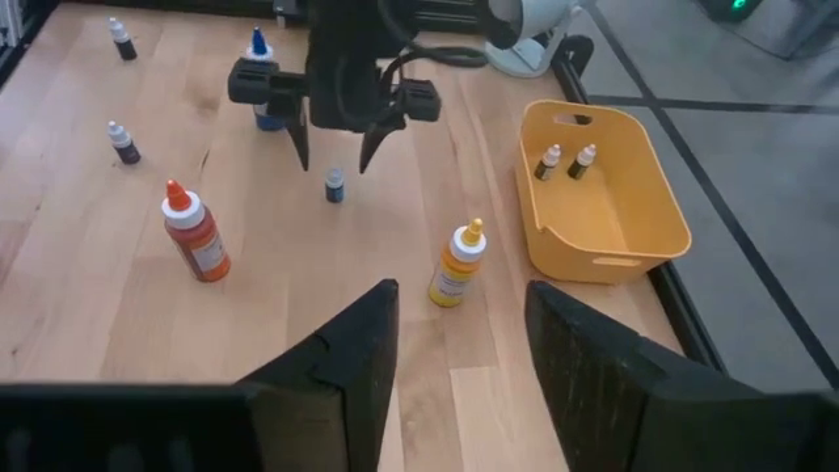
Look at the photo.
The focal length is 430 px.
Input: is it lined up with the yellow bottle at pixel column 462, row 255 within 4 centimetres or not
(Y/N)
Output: N
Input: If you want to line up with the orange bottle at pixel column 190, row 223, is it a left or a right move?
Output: Left
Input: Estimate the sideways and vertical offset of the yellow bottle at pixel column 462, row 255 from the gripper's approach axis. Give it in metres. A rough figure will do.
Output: 0.02 metres to the right, then 0.08 metres down
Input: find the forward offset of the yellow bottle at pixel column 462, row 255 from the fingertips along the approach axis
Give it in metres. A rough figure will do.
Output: 0.22 metres
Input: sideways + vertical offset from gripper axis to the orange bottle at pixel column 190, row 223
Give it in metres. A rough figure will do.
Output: 0.18 metres to the left, then 0.05 metres down
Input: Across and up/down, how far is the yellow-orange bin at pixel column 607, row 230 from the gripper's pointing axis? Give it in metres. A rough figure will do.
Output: 0.21 metres to the right, then 0.11 metres down
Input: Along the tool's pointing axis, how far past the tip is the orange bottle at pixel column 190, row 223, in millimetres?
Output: 207 millimetres
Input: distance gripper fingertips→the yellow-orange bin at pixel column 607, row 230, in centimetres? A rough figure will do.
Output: 43 centimetres
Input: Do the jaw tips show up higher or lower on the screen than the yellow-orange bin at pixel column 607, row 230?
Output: Lower
